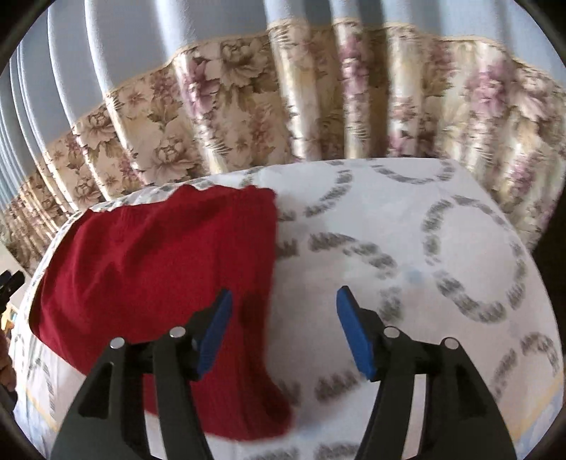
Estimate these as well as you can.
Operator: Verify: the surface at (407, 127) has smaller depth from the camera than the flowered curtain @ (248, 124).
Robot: yep
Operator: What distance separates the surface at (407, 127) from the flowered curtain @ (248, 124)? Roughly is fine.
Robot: 35 cm
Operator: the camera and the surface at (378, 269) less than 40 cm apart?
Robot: yep
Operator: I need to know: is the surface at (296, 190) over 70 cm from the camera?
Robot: nope
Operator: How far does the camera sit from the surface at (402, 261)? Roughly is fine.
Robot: 18 cm
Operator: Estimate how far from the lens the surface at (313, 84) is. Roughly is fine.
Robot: 33 cm
